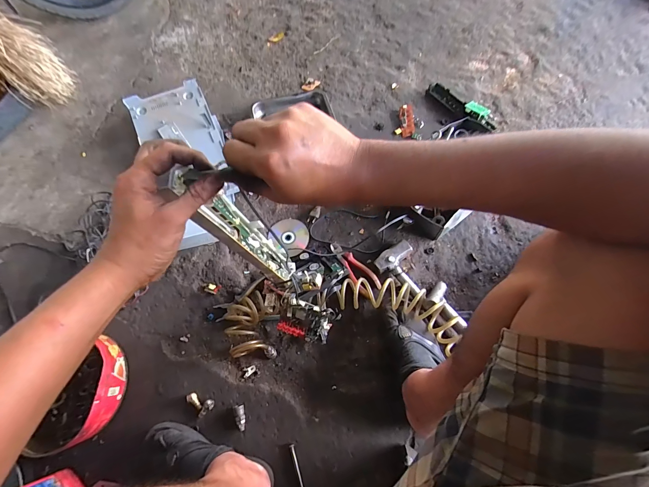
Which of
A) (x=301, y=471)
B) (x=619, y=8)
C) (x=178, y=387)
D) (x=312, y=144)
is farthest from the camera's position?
(x=619, y=8)

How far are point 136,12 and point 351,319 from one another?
152.3 centimetres

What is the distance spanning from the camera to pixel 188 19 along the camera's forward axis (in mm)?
1224

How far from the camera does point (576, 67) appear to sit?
3.347 feet

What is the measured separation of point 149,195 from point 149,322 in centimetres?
57.9

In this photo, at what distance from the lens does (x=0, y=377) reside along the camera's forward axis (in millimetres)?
206

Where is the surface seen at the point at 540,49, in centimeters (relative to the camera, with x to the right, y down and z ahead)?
(78.0, -69.7, 106.3)

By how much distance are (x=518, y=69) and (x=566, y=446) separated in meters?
1.202

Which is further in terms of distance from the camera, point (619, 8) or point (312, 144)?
point (619, 8)

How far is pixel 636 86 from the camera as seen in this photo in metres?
0.984

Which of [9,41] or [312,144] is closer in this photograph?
[312,144]

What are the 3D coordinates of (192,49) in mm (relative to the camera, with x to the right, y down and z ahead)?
(-518, -759, 1161)

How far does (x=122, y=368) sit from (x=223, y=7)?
1.404 meters

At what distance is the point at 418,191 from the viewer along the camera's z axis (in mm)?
268

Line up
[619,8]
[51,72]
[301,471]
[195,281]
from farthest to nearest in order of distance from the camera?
[619,8] > [51,72] > [195,281] > [301,471]

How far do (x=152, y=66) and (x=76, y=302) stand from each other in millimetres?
1235

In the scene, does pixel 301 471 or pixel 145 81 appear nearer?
pixel 301 471

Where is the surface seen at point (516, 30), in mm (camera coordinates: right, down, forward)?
(712, -788, 1094)

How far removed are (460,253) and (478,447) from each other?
21.99 inches

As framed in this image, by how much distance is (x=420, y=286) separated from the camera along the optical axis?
76.5 centimetres

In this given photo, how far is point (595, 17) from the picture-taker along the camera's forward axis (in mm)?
1125

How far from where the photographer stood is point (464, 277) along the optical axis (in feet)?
2.530

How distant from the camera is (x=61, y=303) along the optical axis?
241 millimetres
